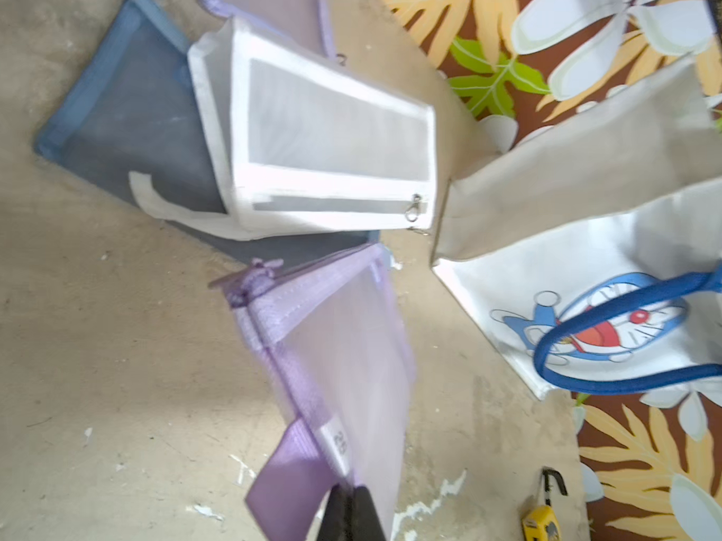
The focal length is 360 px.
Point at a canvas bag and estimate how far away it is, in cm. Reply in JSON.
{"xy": [602, 211], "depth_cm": 29.6}
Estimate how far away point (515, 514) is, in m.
0.42
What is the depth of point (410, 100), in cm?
31.3
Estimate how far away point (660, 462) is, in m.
0.61
